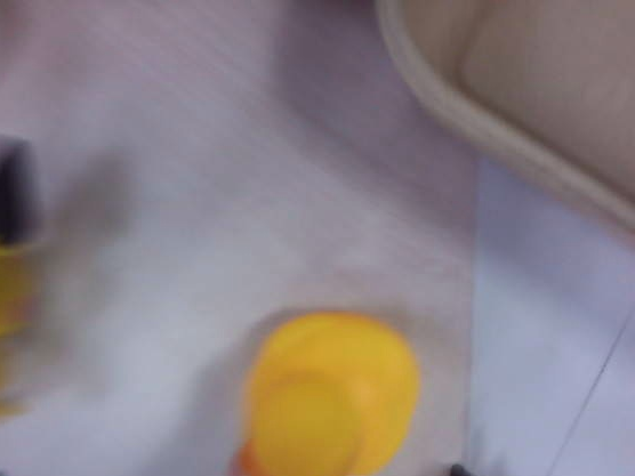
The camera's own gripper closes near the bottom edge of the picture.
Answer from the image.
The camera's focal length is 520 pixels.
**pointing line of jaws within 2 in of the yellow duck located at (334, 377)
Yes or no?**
Yes

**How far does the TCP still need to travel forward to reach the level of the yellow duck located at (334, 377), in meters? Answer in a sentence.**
The forward offset of the yellow duck located at (334, 377) from the gripper's fingertips along the gripper's axis is 0.038 m.

